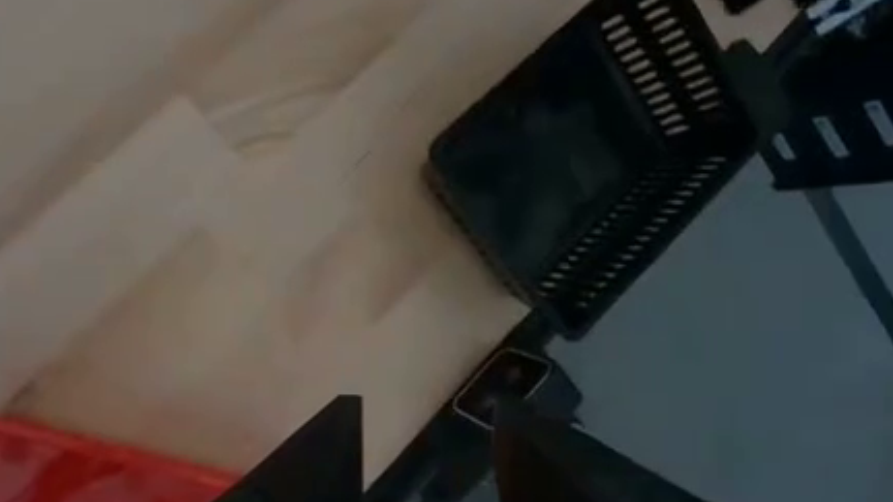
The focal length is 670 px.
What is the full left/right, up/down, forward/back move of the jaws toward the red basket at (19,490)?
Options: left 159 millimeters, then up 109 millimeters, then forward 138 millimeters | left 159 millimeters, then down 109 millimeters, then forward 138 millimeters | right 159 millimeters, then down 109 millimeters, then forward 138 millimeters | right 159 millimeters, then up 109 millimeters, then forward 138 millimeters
left 159 millimeters, then down 109 millimeters, then forward 138 millimeters
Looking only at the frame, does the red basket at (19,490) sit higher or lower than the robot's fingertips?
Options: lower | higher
lower
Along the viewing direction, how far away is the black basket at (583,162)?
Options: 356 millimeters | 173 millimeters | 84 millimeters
356 millimeters
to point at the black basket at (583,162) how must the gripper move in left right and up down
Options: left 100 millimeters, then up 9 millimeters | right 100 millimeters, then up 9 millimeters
right 100 millimeters, then up 9 millimeters
